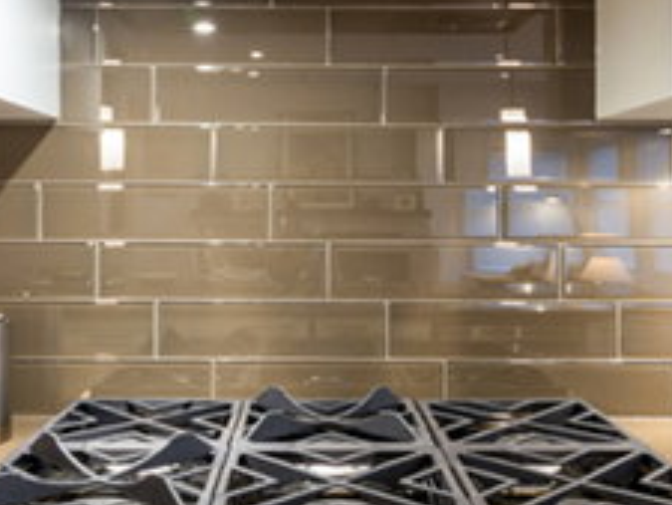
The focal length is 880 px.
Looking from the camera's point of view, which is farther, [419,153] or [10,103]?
[419,153]

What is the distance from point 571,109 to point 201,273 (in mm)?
730

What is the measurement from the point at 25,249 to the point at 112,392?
30 cm

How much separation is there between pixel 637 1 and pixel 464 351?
0.66 meters

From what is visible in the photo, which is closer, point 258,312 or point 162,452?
point 162,452

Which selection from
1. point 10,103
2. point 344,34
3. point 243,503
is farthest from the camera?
point 344,34

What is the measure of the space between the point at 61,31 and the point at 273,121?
41 cm

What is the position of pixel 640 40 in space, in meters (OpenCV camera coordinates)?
(0.47, -0.33, 1.35)

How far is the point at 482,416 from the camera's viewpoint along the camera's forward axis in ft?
4.78

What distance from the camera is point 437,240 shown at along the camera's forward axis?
1.58m

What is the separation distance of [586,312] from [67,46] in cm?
105

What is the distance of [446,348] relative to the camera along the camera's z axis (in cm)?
159

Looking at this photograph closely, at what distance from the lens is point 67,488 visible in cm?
111

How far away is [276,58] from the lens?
156cm

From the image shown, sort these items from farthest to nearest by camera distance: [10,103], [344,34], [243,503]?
[344,34], [10,103], [243,503]

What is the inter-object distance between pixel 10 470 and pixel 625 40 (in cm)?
113

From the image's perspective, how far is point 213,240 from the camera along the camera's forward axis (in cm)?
158

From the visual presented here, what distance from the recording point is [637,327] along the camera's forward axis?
159 centimetres

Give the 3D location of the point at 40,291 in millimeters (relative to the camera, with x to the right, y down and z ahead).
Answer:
(-533, 69, 1576)

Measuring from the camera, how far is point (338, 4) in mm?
1558

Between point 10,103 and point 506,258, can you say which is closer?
point 10,103

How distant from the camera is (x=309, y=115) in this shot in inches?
61.8

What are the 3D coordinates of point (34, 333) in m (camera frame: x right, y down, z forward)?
(-0.54, 0.14, 1.58)
